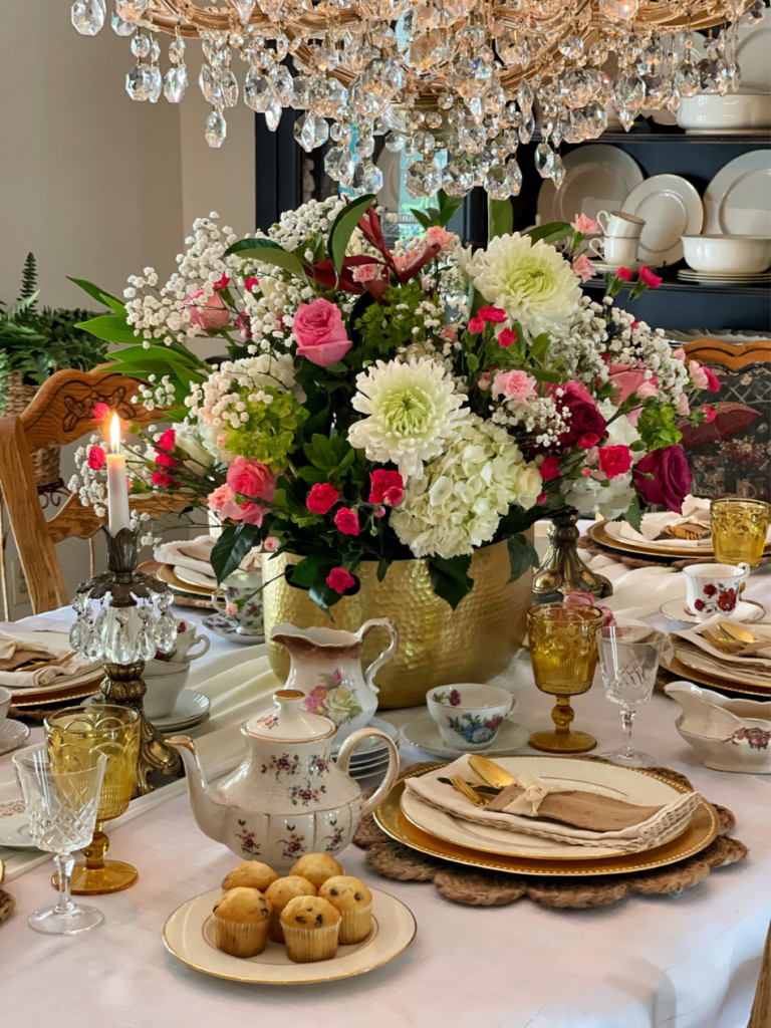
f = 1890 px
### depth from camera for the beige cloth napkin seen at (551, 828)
About 1.78m

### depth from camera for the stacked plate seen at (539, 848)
About 1.76m

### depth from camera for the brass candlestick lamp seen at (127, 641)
About 1.90m

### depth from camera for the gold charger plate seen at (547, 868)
About 1.74m

